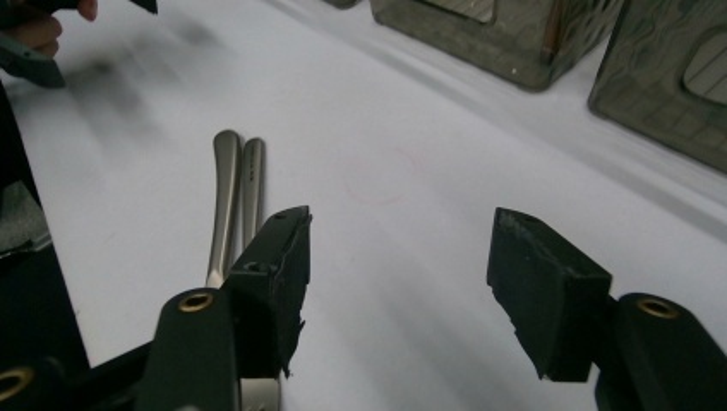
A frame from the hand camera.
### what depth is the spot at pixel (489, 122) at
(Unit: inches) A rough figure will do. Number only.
8

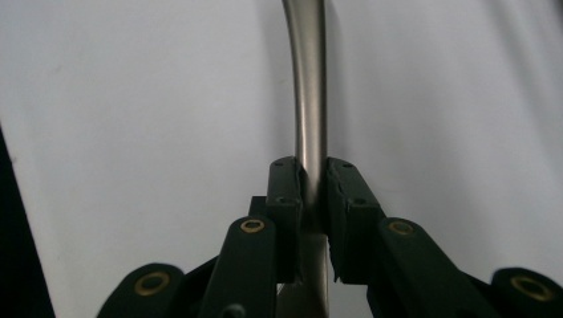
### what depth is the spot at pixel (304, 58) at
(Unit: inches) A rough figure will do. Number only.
4

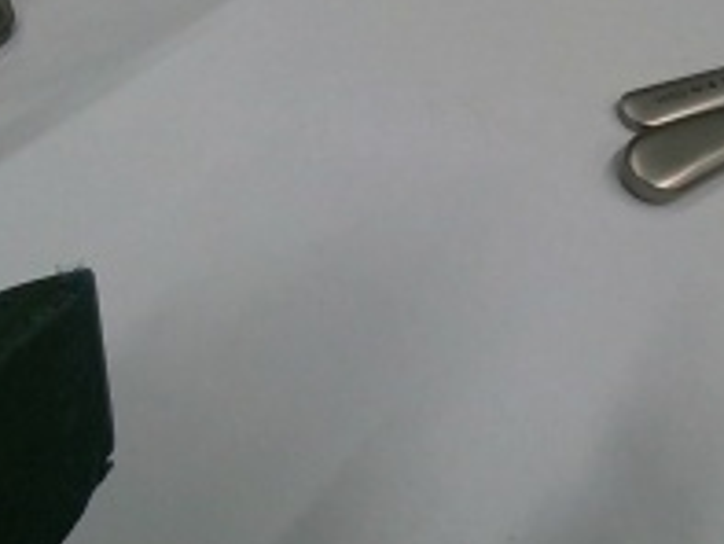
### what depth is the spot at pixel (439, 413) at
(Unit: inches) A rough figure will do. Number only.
6

